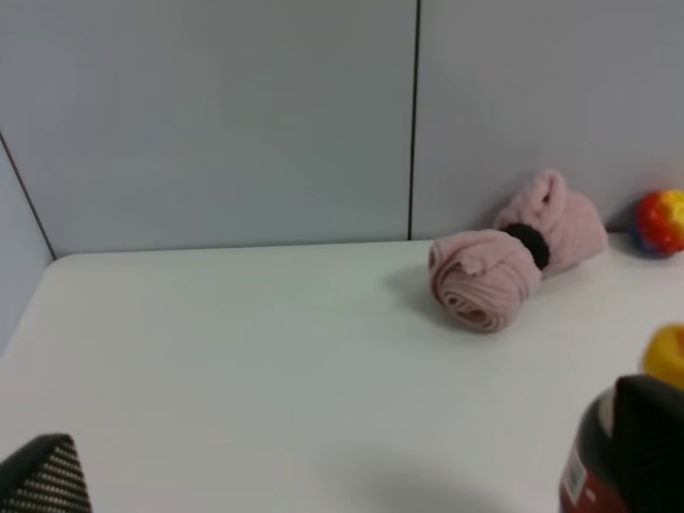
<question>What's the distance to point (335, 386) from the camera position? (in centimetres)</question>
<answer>59.3 centimetres or so.</answer>
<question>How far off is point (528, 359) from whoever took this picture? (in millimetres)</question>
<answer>It's roughly 609 millimetres from the lens.</answer>
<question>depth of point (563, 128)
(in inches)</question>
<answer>Approximately 26.5 inches.</answer>
